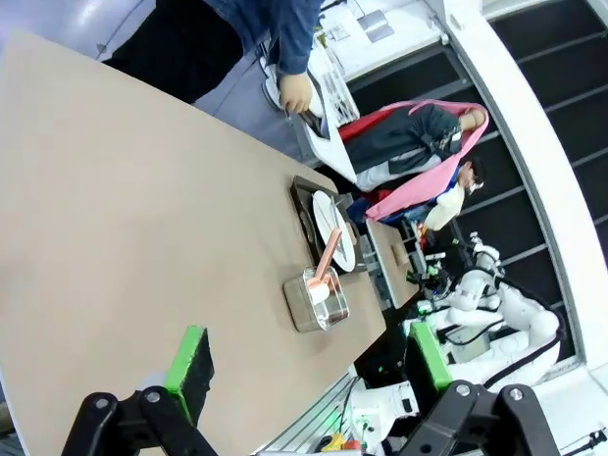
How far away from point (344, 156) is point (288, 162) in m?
0.915

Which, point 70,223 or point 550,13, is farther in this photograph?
point 550,13

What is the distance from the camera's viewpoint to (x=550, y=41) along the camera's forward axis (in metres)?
3.779

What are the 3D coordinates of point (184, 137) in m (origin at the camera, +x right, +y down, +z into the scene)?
(-0.205, -0.156, 0.579)

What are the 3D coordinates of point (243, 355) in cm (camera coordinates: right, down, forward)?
(-9.0, 18.9, 50.3)

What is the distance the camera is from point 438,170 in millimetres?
2051

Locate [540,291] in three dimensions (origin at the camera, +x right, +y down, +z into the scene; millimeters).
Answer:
(3135, 831, 3940)

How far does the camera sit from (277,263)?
0.702m

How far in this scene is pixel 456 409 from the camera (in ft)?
0.302

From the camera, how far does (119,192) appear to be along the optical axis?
406 mm

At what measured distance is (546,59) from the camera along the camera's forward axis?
12.560ft

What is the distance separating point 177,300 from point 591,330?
4991 mm

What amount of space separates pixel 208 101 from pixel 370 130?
4.040 ft

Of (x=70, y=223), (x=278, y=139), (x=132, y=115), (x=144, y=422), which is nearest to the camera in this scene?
(x=144, y=422)

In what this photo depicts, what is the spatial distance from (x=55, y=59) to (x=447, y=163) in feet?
6.796

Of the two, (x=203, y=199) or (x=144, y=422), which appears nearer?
(x=144, y=422)

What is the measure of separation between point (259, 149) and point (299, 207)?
0.578 feet

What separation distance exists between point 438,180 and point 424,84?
10.989ft

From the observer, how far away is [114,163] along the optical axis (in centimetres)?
41.3

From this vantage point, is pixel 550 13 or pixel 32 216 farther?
pixel 550 13

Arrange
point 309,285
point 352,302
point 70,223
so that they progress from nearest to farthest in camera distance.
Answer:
point 70,223 → point 309,285 → point 352,302

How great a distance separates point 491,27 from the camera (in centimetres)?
417.7

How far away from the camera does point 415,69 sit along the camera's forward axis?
4790mm
